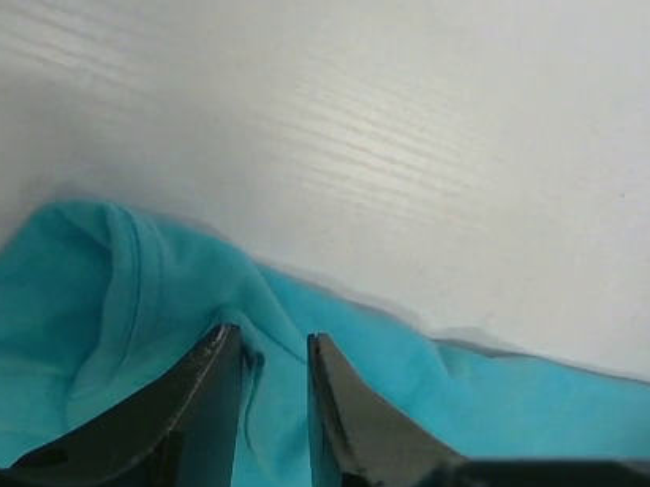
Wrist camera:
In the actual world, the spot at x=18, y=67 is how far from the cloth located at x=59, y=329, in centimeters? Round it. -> 6 centimeters.
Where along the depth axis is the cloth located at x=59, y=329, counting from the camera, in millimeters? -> 154 millimeters.
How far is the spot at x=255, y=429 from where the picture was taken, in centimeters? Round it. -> 19 centimeters.
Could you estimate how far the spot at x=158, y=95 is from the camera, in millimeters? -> 156 millimeters.
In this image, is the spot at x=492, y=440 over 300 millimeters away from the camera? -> No.
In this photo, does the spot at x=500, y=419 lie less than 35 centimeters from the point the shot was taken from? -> Yes.
